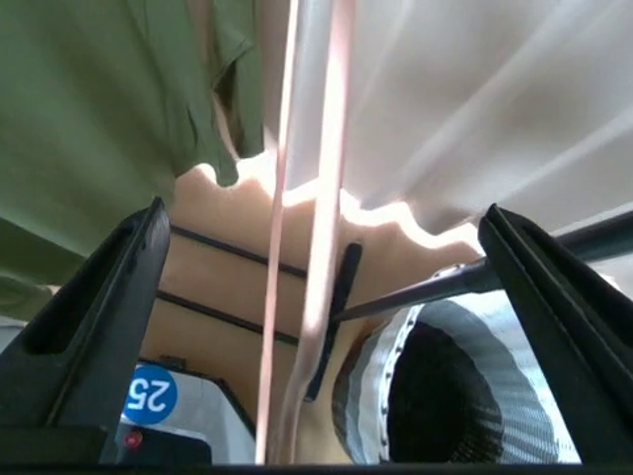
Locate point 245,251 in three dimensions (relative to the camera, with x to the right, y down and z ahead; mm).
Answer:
(-165, 32, 997)

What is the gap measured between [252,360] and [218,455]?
233 millimetres

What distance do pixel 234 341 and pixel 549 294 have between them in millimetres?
917

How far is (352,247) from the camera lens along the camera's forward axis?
3.433 ft

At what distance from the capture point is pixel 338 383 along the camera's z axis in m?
0.95

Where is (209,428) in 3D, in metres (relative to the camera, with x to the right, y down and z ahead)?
(-0.201, 0.356, 0.790)

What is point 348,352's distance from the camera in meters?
0.99

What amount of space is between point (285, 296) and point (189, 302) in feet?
0.73

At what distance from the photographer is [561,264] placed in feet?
0.41

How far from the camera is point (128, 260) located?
0.12m

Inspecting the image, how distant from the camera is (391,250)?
3.482 feet

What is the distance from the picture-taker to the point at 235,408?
0.83 metres

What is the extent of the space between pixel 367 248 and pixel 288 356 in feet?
1.05

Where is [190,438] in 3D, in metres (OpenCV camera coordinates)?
(-0.230, 0.368, 0.770)

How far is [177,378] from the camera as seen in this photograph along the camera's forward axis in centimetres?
76.8

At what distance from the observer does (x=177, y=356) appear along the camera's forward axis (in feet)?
3.12
